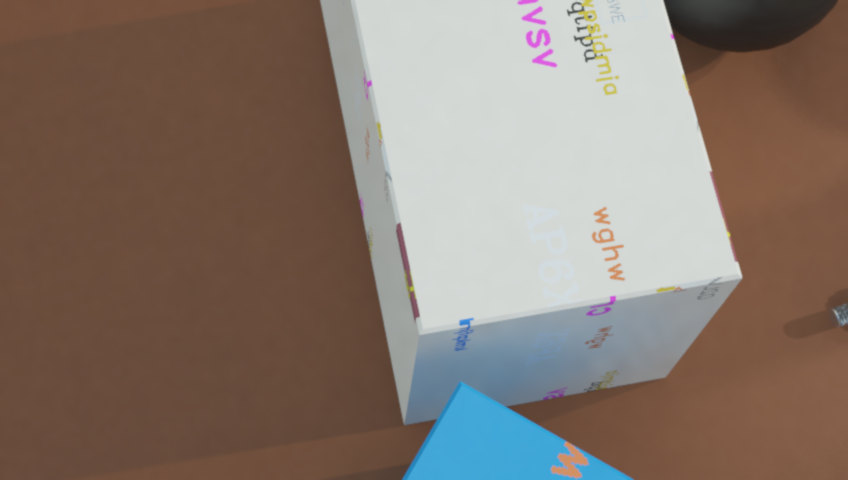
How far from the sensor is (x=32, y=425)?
0.35 metres

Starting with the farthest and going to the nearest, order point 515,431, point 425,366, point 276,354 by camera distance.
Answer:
1. point 276,354
2. point 425,366
3. point 515,431

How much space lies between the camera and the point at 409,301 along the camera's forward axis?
0.29 metres

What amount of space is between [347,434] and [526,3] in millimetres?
112

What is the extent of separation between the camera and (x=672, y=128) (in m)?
0.30

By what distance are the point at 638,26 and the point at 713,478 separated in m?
0.11

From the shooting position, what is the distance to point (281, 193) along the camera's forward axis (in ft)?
1.23

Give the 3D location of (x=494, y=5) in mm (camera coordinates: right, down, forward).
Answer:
(15, -49, 310)

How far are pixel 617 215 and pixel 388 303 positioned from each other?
68 millimetres

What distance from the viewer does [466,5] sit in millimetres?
309

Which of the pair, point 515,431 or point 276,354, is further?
point 276,354

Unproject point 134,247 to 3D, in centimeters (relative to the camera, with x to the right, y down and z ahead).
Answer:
(-7.1, 0.2, 36.7)

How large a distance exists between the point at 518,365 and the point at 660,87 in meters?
0.07

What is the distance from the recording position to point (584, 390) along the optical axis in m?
0.36

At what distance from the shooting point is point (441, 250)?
29.0cm

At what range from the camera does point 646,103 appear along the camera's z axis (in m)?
0.30

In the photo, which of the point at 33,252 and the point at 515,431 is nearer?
the point at 515,431

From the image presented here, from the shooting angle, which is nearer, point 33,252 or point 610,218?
point 610,218

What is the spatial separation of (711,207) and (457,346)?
0.06m

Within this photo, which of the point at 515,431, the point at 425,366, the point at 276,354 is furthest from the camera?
the point at 276,354

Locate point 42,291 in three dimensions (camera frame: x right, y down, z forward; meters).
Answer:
(-0.093, 0.013, 0.362)

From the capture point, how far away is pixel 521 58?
0.31m
